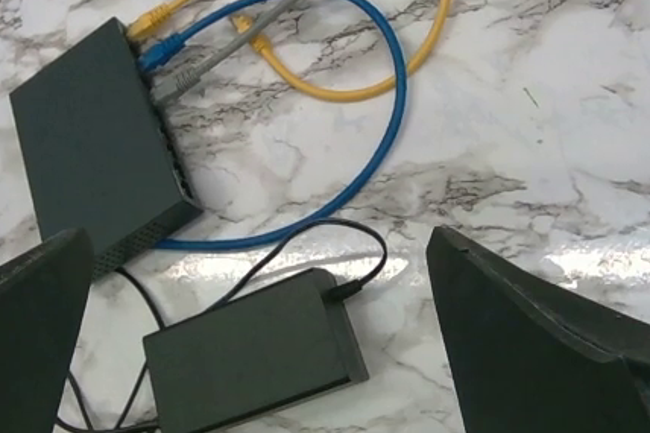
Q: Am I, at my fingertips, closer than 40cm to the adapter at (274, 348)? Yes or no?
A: yes
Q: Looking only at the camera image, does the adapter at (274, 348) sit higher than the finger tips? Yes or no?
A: No.
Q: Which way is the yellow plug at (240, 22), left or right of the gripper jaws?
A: Left for the yellow plug at (240, 22).
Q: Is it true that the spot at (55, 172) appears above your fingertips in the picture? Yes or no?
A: Yes.
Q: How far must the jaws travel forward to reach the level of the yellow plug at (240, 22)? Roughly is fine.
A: The yellow plug at (240, 22): 9in.
